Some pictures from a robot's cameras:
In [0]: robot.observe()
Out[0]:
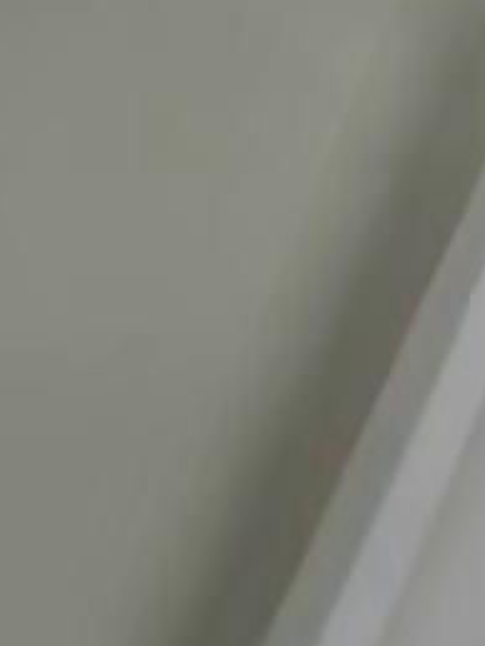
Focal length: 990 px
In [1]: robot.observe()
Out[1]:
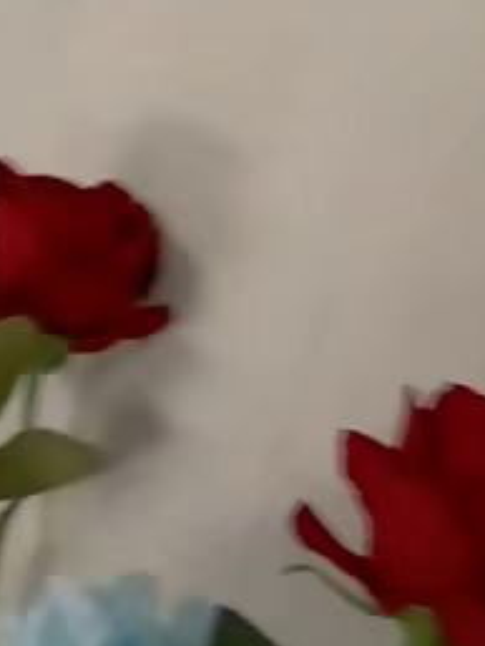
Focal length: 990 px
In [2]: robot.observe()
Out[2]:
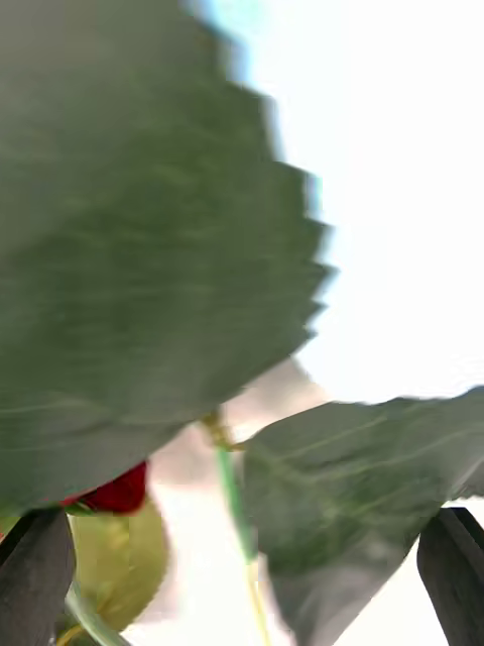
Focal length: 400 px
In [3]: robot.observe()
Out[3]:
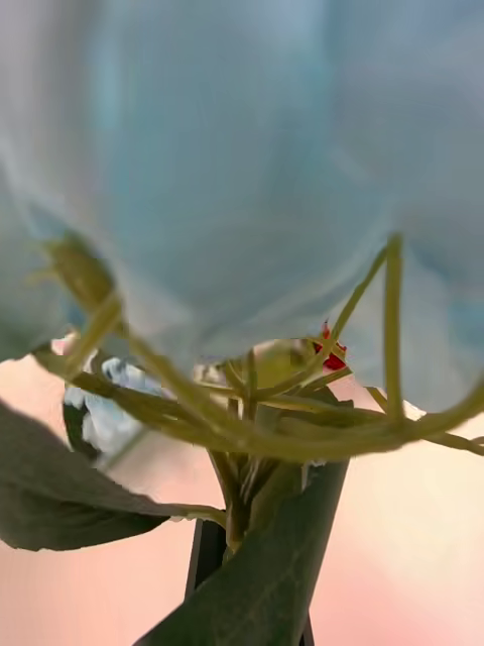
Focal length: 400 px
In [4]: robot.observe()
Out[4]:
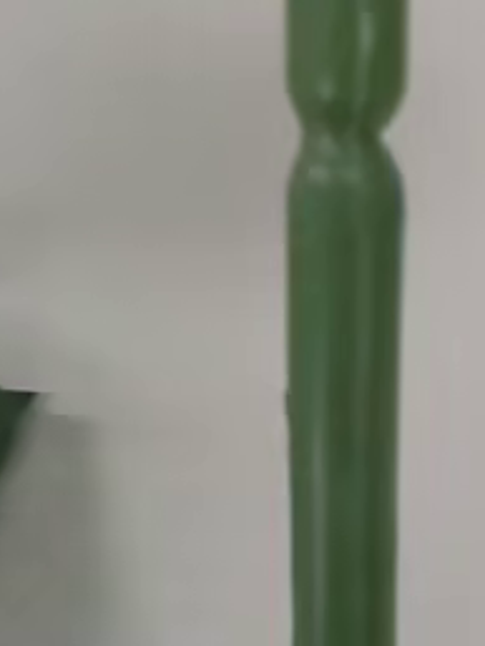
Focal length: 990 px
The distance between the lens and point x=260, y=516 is 0.303 m.
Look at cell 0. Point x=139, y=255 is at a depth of 0.242 m.
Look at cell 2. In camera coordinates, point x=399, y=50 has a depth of 0.100 m.
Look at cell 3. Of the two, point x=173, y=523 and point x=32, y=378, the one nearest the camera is point x=173, y=523.
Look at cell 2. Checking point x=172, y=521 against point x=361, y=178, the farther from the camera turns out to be point x=172, y=521.
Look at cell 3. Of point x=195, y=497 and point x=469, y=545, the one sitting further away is point x=195, y=497.
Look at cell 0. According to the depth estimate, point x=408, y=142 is 0.255 m from the camera.
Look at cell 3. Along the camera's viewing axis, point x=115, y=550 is 0.319 m out.
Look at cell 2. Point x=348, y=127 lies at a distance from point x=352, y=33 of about 0.022 m.
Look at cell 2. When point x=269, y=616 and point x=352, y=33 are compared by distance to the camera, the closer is point x=352, y=33.
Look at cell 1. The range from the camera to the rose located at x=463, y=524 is 0.225 m.
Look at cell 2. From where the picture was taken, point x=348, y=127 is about 0.107 m away.
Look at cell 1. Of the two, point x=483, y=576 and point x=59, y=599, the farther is point x=59, y=599.
